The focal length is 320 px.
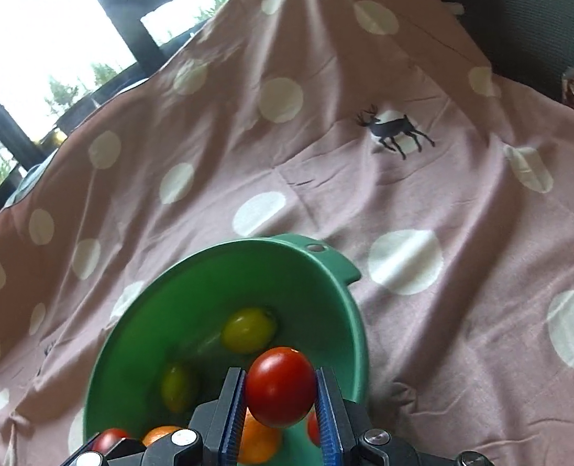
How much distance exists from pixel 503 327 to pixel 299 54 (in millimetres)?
426

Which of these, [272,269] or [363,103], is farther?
[363,103]

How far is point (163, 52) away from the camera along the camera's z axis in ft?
3.354

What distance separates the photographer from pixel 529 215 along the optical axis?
24.5 cm

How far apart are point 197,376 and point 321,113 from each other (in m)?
0.358

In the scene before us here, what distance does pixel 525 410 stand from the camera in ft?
0.450

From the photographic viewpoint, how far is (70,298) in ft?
1.462

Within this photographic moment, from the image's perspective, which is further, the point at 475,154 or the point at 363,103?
the point at 363,103

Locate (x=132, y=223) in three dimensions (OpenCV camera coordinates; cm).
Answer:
(-23.9, -2.3, 46.5)

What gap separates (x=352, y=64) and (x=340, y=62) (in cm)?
1.6

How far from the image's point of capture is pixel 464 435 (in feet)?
0.466

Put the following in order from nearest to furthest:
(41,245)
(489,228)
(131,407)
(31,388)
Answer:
(131,407) → (489,228) → (31,388) → (41,245)

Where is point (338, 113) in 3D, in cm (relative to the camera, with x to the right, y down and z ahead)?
(6.8, -16.4, 41.3)

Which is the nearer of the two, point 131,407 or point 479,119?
point 131,407

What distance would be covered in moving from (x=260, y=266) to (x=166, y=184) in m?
0.324

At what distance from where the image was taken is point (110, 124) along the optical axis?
51.2 cm

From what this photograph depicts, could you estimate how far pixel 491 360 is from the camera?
17.1 centimetres

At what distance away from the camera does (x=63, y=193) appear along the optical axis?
504 mm

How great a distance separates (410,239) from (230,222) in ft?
0.698

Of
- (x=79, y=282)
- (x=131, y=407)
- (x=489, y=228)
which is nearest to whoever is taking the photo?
(x=131, y=407)

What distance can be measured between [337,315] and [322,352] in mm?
41

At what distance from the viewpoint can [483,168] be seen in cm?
30.8

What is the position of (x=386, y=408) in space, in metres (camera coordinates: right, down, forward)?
(0.062, 0.105, 0.170)
